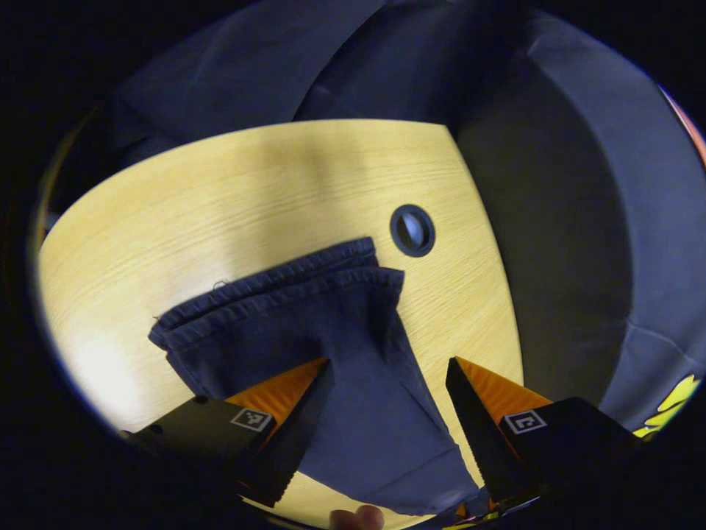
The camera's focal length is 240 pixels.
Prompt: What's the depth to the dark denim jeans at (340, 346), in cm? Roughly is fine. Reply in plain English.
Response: Seen from the camera, the dark denim jeans at (340, 346) lies at a depth of 24 cm.

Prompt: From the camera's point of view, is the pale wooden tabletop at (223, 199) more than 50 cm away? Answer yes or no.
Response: No

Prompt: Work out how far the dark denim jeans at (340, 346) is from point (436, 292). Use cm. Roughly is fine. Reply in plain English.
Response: The estimated distance from point (436, 292) to the dark denim jeans at (340, 346) is 15 cm.

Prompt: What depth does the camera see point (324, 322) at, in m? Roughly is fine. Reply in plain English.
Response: Point (324, 322) sits 0.23 m from the camera.

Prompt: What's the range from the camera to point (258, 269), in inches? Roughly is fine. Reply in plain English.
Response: The camera sees point (258, 269) at a depth of 8 in.

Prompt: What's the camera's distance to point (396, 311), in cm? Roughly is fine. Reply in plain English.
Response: From where the picture was taken, point (396, 311) is about 27 cm away.

